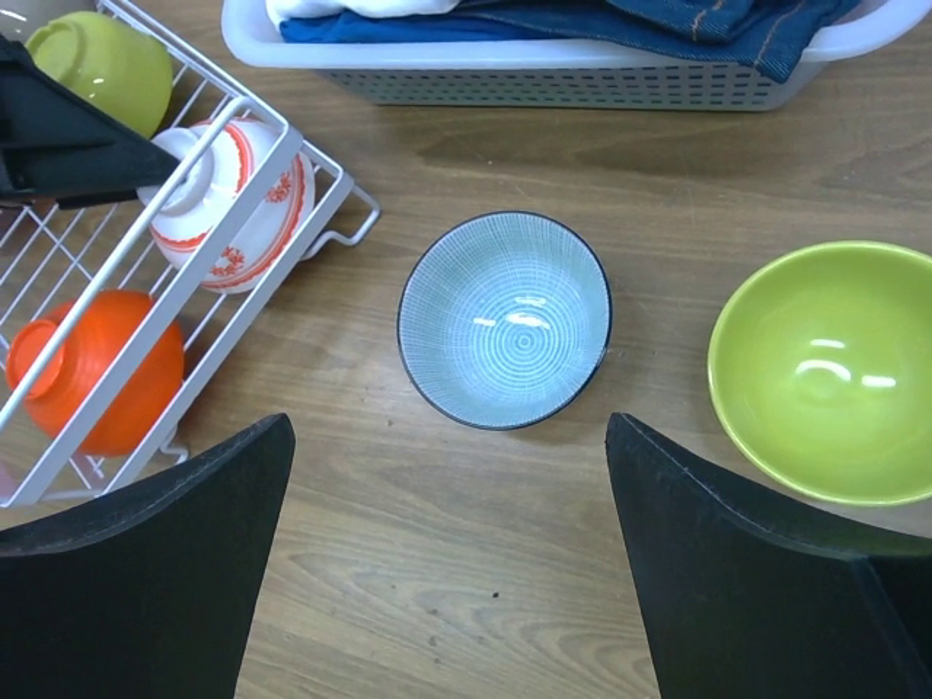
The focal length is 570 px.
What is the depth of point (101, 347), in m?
0.33
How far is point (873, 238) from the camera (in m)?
0.29
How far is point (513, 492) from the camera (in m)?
0.33
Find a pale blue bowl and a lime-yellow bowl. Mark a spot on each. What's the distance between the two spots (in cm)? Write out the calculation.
Pale blue bowl: pixel (506, 302), depth ~ 32.6 cm
Lime-yellow bowl: pixel (820, 350), depth ~ 27.0 cm
Offset in the image plane ~ 14.9 cm
Depth offset = 32.6 - 27.0 = 5.6 cm
Straight-line distance = sqrt(offset in the image plane**2 + depth offset**2) = sqrt(14.9**2 + 5.6**2) = 15.9 cm
